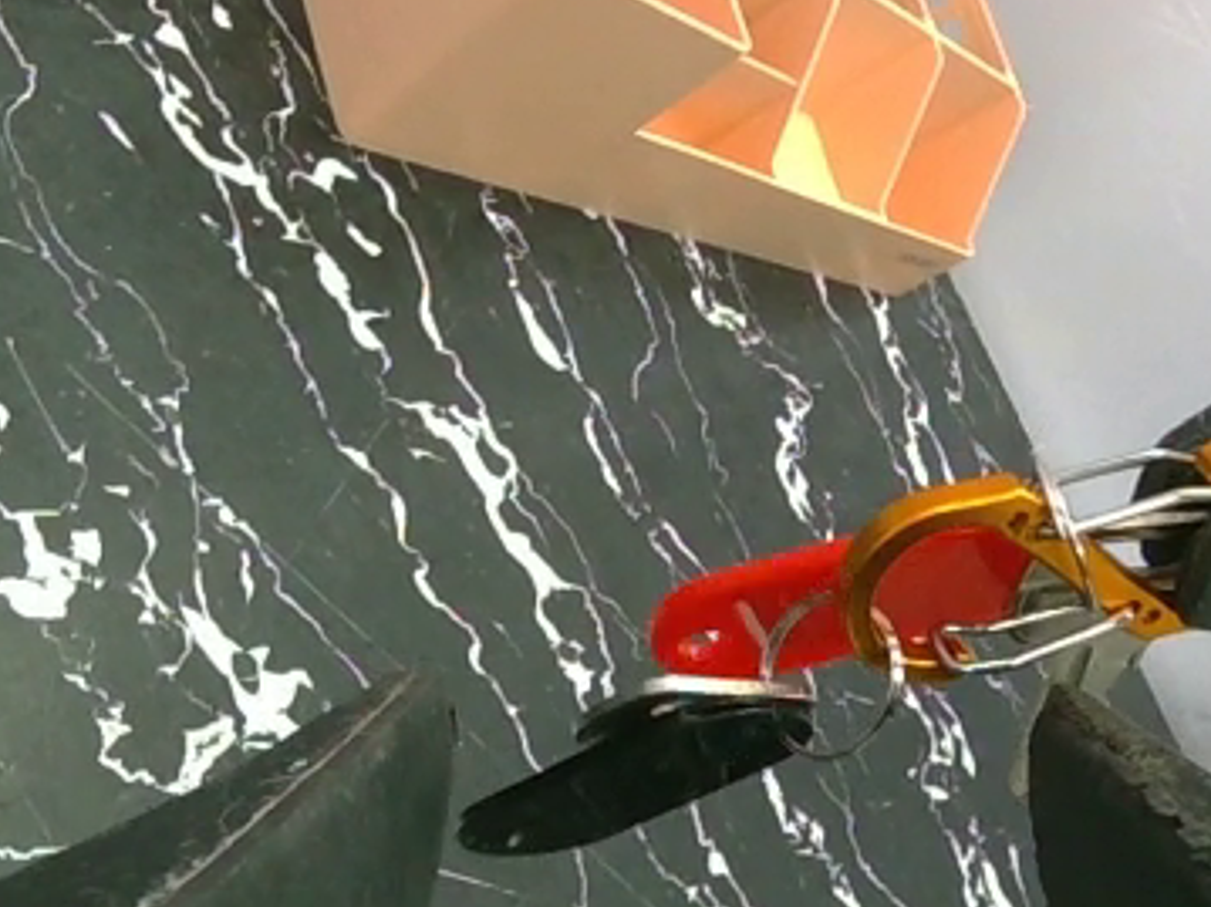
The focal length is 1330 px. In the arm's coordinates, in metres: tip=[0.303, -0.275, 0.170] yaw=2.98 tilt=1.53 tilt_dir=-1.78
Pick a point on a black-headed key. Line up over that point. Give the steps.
Black-headed key: pixel (612, 780)
Going straight down, the gripper lands at: (731, 716)
Gap right in the picture ≈ -0.013 m
Gap up in the picture ≈ -0.011 m
Picture right, in the arm's axes = (cos(yaw), sin(yaw)) = (cos(2.98), sin(2.98)) = (-0.987, 0.161)
Picture up, in the arm's axes = (-sin(yaw), cos(yaw)) = (-0.161, -0.987)
Move = gap right × picture right + gap up × picture up = -0.013 × (-0.987, 0.161) + (-0.011) × (-0.161, -0.987) = (0.015, 0.009) m
Goal = tip + move = (0.303, -0.275) + (0.015, 0.009) = (0.318, -0.266) m
Length of the move = √(0.015² + 0.009²) = 0.017 m
Already lined up (within 0.02 m)? 0.017 < 0.02, so yes
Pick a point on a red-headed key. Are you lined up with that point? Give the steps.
Red-headed key: pixel (767, 615)
Going straight down, the gripper lands at: (731, 716)
Gap right in the picture ≈ -0.013 m (measured in the arm's xy plane; from this camera angle, the point appears right of the landing spot)
Gap up in the picture ≈ 0.001 m
Picture right, in the arm's axes = (cos(yaw), sin(yaw)) = (cos(2.98), sin(2.98)) = (-0.987, 0.161)
Picture up, in the arm's axes = (-sin(yaw), cos(yaw)) = (-0.161, -0.987)
Move = gap right × picture right + gap up × picture up = -0.013 × (-0.987, 0.161) + 0.001 × (-0.161, -0.987) = (0.013, -0.003) m
Goal = tip + move = (0.303, -0.275) + (0.013, -0.003) = (0.316, -0.278) m
Length of the move = √(0.013² + (-0.003)²) = 0.013 m
Lined up (within 0.02 m)? 0.013 < 0.02, so yes
